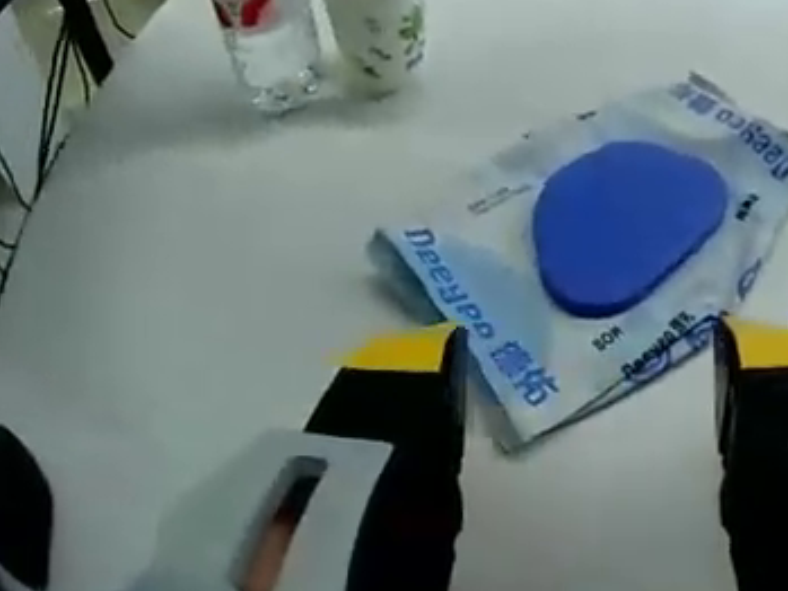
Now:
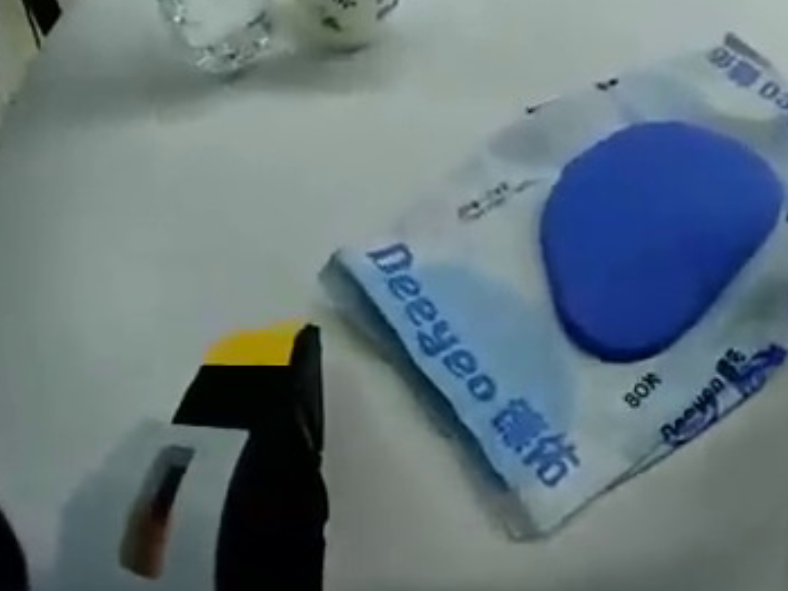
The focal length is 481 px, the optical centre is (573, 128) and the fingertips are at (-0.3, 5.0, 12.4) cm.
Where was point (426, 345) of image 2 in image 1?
[445, 296]
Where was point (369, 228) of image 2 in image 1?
[401, 216]
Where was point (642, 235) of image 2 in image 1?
[610, 225]
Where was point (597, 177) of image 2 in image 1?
[576, 183]
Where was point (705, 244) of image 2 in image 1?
[662, 233]
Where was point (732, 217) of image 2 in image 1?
[685, 213]
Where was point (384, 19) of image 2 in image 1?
[412, 69]
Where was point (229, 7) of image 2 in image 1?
[285, 58]
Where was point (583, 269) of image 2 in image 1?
[564, 250]
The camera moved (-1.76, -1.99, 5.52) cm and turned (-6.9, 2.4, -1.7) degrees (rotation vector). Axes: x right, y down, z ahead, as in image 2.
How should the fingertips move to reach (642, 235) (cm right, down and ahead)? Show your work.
Same point in image 1: (610, 225)
Lens distortion: small
With the camera's turn undone = (610, 225) rotated by (6.9, -2.4, 1.7) degrees = (587, 166)
Parallax in y = 166 − 235 = -69 px
Pixels from centre = 166 − 128 = 38 px
Depth = (focal length × move down − pixels from centre × move ahead) ÷ parallax = (481 × (-1.99) − 38 × 5.52) ÷ (-69) = (-957.19 − 209.76) ÷ (-69) = -1166.95 ÷ (-69) = 16.9 cm
Right of the camera = (x − centre x) × depth ÷ focal length = (642 − 573) × 16.9 ÷ 481 = 2.4 cm
Down from the camera = (y − centre y) × depth ÷ focal length = (235 − 128) × 16.9 ÷ 481 = 3.8 cm
Offset = (right, down, depth) − fingertips = (2.4, 3.8, 16.9) − (-0.3, 5.0, 12.4) = (2.7, -1.2, 4.5) cm
Between the fingers? no
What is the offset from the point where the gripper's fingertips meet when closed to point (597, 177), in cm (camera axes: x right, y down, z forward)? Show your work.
Same point in image 1: (576, 183)
Lens distortion: small
With the camera's turn undone = (576, 183) rotated by (6.9, -2.4, 1.7) degrees = (555, 125)
Parallax in y = 125 − 177 = -52 px
Pixels from centre = 125 − 128 = -3 px
Depth = (focal length × move down − pixels from centre × move ahead) ÷ parallax = (481 × (-1.99) − (-3) × 5.52) ÷ (-52) = (-957.19 − (-16.56)) ÷ (-52) = -940.63 ÷ (-52) = 18.1 cm
Right of the camera = (x − centre x) × depth ÷ focal length = (597 − 573) × 18.1 ÷ 481 = 0.9 cm
Down from the camera = (y − centre y) × depth ÷ focal length = (177 − 128) × 18.1 ÷ 481 = 1.8 cm
Offset = (right, down, depth) − fingertips = (0.9, 1.8, 18.1) − (-0.3, 5.0, 12.4) = (1.2, -3.2, 5.7) cm
Between the fingers? no
